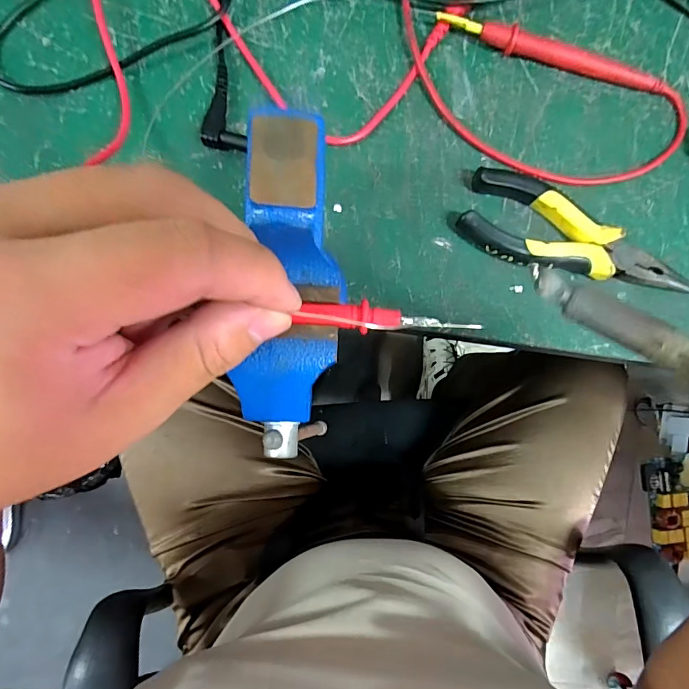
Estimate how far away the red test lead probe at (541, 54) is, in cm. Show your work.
Edge pixels: (436, 20), (667, 84)
Physical size ~ 14.7 cm
Apparent size = sqrt((667 - 436)**2 + (84 - 20)**2) = 240 px
Focal length ~ 430 px
Distance from the camera = focal length * physical size / apparent size = 430 * 14.7 / 240 = 26.3 cm
